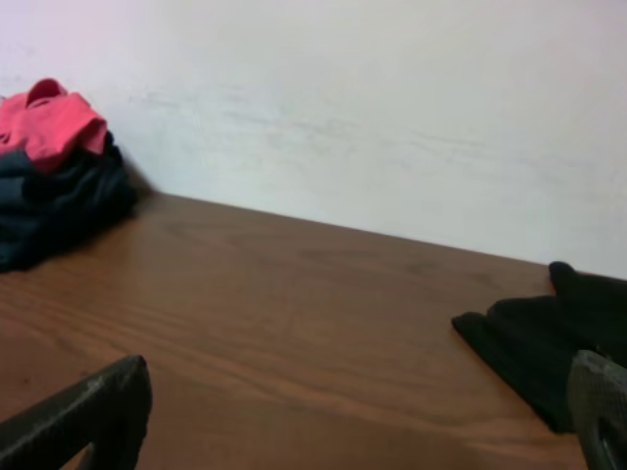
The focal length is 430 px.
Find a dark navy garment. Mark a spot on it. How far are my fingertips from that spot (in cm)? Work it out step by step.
Where the fingertips would meet: pixel (354, 388), depth: about 9.5 cm
Dark navy garment: pixel (21, 213), depth: about 41.7 cm
Ahead = object depth - fingertip depth = 41.7 - 9.5 = 32.2 cm
Right of the fingertips: about -33.2 cm
Down from the fingertips: about -5.4 cm
Straight-line distance = sqrt(ahead^2 + right^2 + down^2) = sqrt(32.2^2 + (-33.2)^2 + (-5.4)^2) = 46.6 cm
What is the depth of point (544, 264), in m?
0.61
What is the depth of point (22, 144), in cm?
44.7
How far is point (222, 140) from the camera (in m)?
0.63
